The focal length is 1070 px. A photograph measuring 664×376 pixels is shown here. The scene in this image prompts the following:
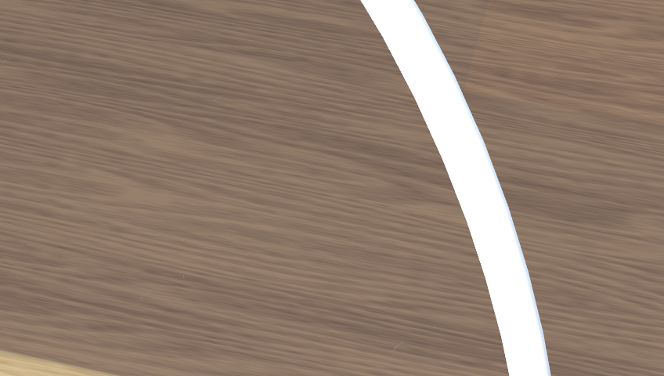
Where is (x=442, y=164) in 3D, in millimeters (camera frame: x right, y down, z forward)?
(167, -35, 1629)

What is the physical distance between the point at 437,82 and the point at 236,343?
50.20 inches

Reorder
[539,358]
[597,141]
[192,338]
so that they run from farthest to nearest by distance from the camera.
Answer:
[597,141], [192,338], [539,358]

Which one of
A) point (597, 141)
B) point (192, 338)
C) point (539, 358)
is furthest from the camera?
point (597, 141)

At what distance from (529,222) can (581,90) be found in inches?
10.59

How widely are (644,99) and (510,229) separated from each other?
153.9 centimetres

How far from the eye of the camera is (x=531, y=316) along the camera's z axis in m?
0.242

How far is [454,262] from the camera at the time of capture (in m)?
1.533

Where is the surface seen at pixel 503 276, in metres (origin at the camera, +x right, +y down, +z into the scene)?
(0.037, 0.019, 0.235)

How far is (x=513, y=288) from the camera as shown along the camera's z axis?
23.7 cm

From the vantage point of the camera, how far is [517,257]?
23.5cm

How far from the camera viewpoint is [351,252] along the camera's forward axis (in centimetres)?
154.4

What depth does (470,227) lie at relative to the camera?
233mm

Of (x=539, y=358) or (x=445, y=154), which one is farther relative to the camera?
(x=539, y=358)

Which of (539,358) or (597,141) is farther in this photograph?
(597,141)

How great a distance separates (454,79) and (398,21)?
0.017m

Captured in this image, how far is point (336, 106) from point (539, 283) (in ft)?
1.409

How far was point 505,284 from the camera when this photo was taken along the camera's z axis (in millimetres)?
236

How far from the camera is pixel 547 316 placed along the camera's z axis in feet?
4.867

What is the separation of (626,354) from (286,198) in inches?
20.86

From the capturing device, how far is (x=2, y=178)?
162.4cm

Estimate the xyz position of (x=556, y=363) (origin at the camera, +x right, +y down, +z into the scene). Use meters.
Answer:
(0.301, 0.236, 1.443)
